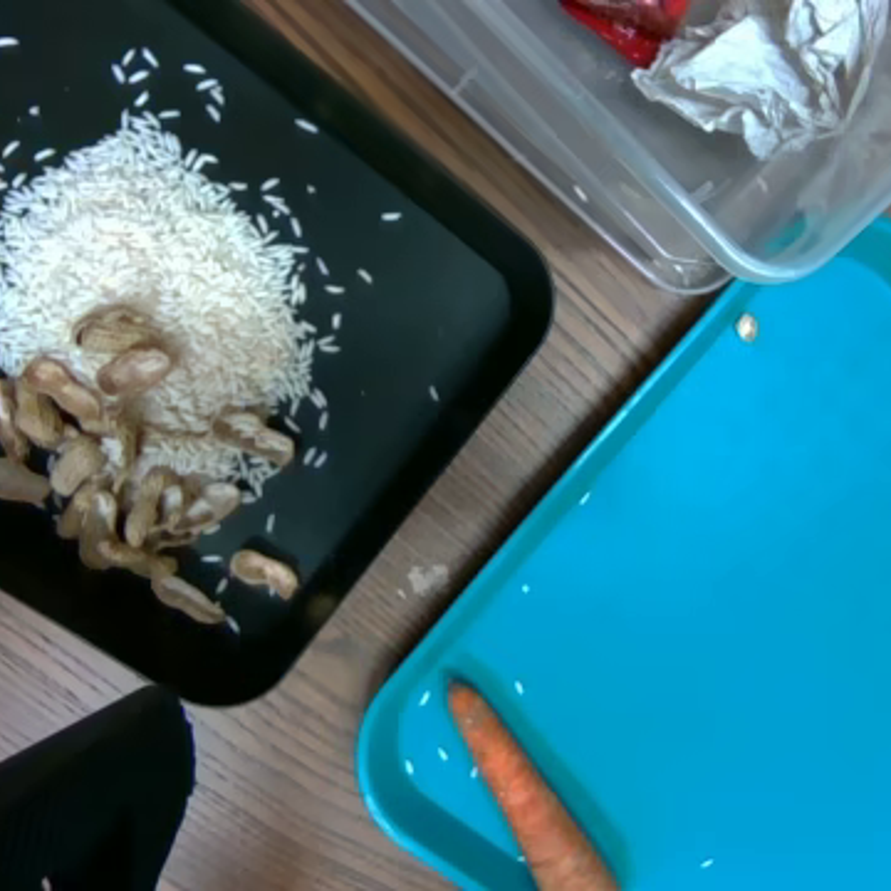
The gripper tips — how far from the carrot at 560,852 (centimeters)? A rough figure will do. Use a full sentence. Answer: The distance from the fingertips to the carrot at 560,852 is 24 centimeters.
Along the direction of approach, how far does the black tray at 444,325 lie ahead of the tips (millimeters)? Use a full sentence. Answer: Moving straight along its axis, the tool tip reaches the level of the black tray at 444,325 after 208 millimeters.
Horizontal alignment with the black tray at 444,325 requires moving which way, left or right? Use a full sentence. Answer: Compared with the jaws, the black tray at 444,325 is off to the left.
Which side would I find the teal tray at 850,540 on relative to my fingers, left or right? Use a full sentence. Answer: Measured against the claw, the teal tray at 850,540 lies right.
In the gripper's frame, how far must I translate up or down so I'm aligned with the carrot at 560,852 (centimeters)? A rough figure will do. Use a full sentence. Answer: The up/down move of the end effector in its own frame that lines it up with the carrot at 560,852 is 20 centimeters down.
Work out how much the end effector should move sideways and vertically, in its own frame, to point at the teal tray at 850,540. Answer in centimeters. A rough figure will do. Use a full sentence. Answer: In the tool frame, pointing the fingers straight at the teal tray at 850,540 calls for a shift of 12 centimeters to the right and 11 centimeters down.
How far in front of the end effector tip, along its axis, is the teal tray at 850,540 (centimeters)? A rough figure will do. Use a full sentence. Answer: The along-axis distance from the fingertips to the teal tray at 850,540 works out to 21 centimeters.
